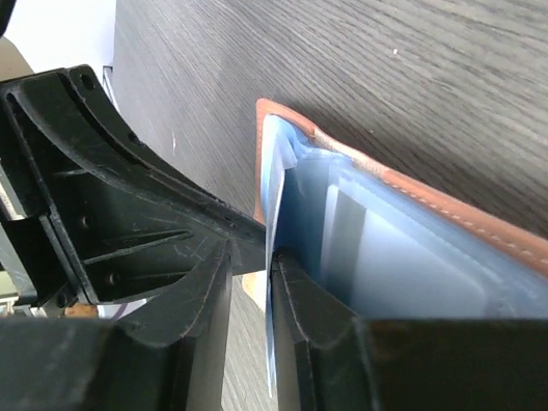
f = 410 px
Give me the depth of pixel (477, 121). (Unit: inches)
Around 4.1 in
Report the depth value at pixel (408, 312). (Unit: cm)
Around 11.2 cm
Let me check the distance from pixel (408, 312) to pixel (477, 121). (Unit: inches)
Around 2.1 in
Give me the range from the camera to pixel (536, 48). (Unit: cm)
Around 9.2 cm
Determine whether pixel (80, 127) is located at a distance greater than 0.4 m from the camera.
No
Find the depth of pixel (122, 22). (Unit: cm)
Around 49.8 cm
